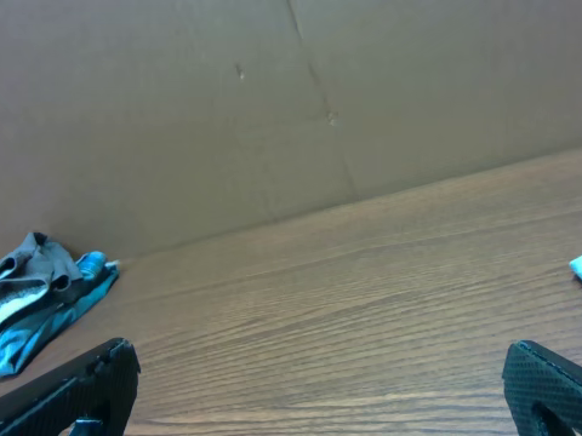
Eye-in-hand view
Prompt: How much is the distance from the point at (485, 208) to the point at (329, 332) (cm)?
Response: 26.5 centimetres

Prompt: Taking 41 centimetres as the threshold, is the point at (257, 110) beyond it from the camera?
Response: yes

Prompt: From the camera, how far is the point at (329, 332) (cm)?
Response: 39.1 centimetres

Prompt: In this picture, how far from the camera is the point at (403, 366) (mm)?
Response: 321 millimetres

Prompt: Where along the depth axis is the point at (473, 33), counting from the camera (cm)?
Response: 50.7 centimetres

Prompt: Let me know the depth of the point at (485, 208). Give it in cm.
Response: 48.8 centimetres

